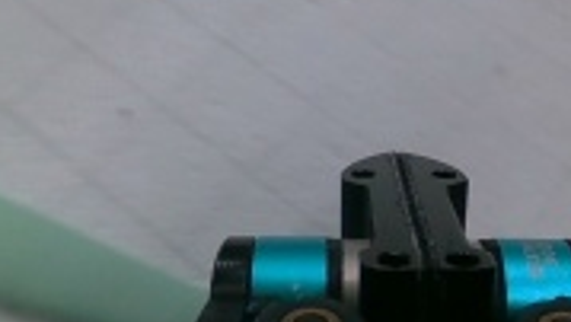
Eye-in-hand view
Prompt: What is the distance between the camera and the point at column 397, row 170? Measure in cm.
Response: 9.6 centimetres

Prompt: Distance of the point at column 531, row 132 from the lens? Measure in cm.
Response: 13.4 centimetres

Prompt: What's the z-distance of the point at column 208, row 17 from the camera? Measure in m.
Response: 0.150 metres

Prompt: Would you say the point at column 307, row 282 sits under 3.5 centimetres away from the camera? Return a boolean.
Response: false

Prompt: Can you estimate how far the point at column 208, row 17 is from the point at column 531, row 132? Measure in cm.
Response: 7.1 centimetres

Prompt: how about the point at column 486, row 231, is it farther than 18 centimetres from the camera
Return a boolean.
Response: false

